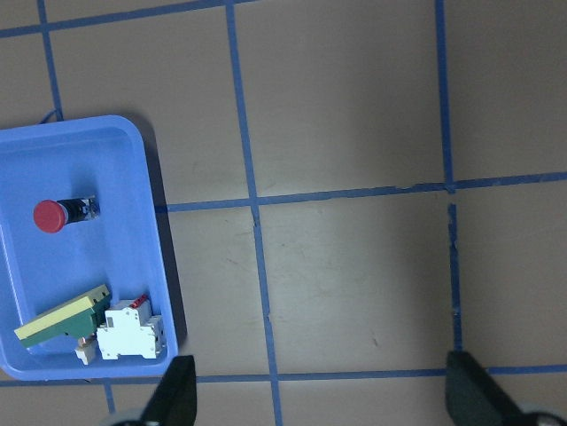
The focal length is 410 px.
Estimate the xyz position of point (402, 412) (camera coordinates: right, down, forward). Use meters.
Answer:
(0.155, 0.263, 0.546)

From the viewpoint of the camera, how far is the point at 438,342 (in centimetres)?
52.5

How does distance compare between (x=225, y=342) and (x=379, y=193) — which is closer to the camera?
(x=379, y=193)

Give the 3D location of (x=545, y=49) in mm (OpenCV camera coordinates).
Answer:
(290, -185, 458)

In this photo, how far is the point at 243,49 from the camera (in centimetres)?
49.2

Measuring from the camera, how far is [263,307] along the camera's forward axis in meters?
0.54

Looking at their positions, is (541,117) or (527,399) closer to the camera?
(541,117)

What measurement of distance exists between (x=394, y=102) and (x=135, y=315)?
414 millimetres

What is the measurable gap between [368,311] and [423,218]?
0.453 feet

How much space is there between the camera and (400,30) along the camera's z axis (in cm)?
47.0

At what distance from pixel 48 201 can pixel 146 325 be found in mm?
190

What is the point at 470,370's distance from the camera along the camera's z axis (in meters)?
0.13

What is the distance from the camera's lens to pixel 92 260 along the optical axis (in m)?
0.55

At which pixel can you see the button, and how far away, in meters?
(60, 214), 0.465 meters

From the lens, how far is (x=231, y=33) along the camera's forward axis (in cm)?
49.0

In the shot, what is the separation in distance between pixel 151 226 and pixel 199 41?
0.23 meters

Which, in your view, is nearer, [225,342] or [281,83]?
[281,83]

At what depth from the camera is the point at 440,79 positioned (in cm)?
47.4
